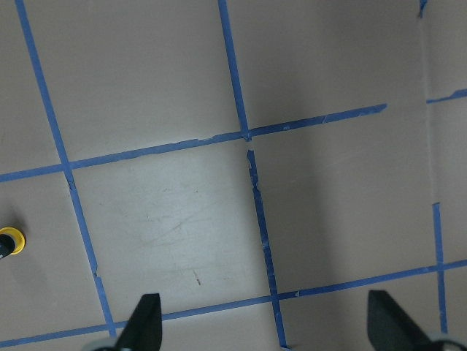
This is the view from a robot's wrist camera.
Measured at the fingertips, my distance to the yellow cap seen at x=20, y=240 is 43 centimetres.
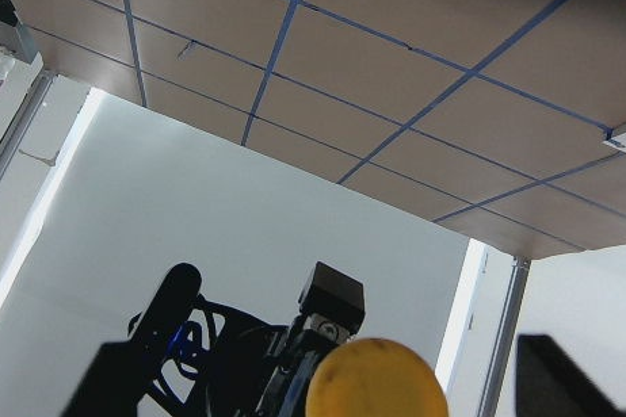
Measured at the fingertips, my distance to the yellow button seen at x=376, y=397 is 3 centimetres.
